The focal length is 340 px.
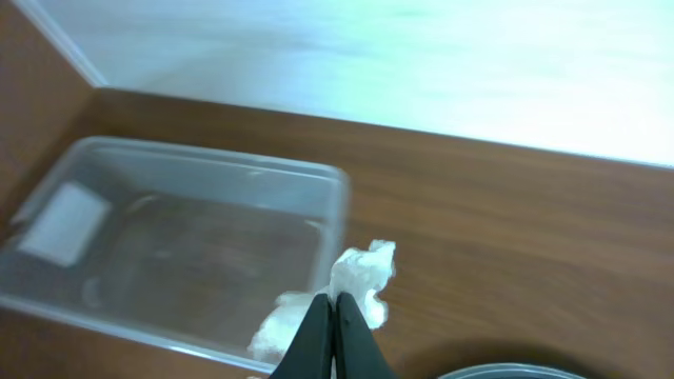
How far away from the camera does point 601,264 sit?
0.357 meters

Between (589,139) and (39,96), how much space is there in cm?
75.0

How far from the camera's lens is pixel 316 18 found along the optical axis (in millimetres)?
364

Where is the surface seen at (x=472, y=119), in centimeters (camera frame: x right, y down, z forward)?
(16.6, -8.7, 42.2)

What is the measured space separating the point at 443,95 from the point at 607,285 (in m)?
0.264

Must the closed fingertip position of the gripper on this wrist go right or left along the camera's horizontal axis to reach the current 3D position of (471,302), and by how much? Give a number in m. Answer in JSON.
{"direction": "right", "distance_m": 0.139}

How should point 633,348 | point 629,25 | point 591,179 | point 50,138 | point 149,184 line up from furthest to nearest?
point 50,138
point 149,184
point 591,179
point 633,348
point 629,25

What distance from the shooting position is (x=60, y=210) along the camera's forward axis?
366 mm

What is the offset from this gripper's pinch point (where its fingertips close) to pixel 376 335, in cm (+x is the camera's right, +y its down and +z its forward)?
(4.0, 11.3, 25.0)

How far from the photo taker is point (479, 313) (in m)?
0.345

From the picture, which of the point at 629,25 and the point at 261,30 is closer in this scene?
the point at 629,25

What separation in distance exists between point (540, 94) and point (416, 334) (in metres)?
0.284

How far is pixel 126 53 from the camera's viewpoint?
50.6 cm

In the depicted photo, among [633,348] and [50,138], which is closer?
[633,348]

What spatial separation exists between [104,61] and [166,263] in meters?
0.363

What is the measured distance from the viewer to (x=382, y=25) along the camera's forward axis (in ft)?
1.147

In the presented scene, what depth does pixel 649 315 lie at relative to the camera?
328mm

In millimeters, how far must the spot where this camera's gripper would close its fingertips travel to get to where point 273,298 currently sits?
298

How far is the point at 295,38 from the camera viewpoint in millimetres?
395

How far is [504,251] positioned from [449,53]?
22.2 cm

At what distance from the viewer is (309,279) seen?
0.379 m

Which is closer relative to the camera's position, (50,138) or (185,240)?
(185,240)

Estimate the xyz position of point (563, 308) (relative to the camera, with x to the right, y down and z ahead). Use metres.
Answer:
(0.226, 0.119, 0.339)

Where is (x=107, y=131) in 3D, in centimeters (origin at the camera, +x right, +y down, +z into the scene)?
(-36.8, -9.5, 54.3)

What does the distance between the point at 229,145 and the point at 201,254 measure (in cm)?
16.9

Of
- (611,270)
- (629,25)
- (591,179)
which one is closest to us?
(629,25)

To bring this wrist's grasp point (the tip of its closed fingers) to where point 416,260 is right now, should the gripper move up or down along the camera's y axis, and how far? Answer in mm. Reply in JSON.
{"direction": "down", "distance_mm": 45}
